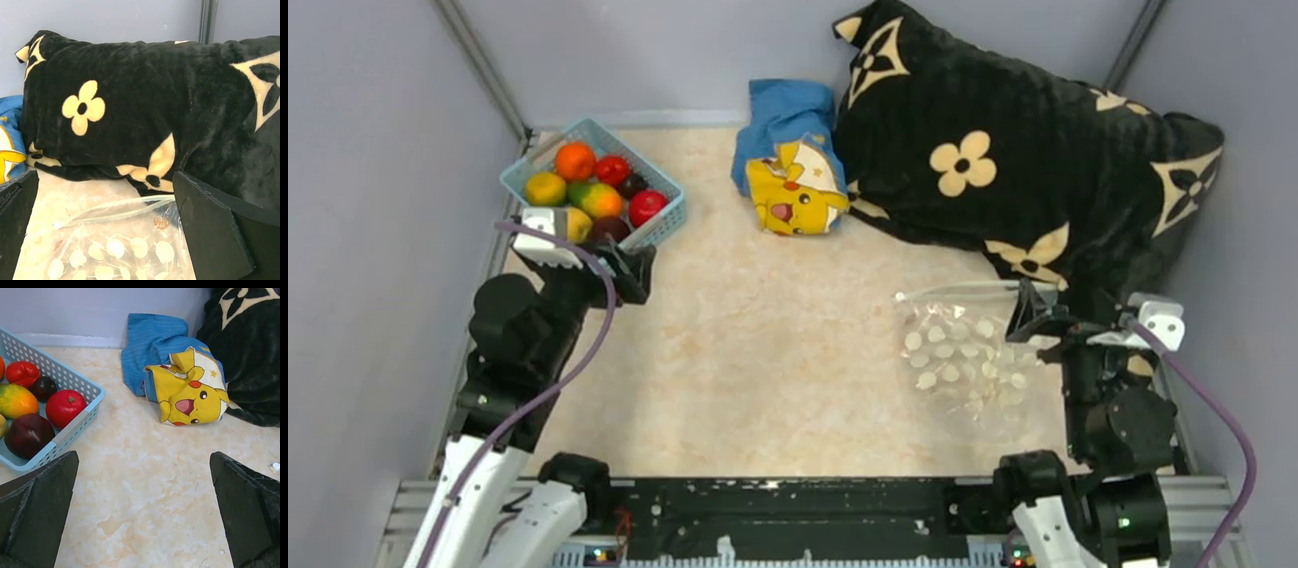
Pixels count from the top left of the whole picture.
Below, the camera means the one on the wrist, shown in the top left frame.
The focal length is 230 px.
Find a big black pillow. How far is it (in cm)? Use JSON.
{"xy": [158, 111], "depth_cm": 37.4}
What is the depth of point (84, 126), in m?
0.45
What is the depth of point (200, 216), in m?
0.11
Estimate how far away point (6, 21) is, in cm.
61.6
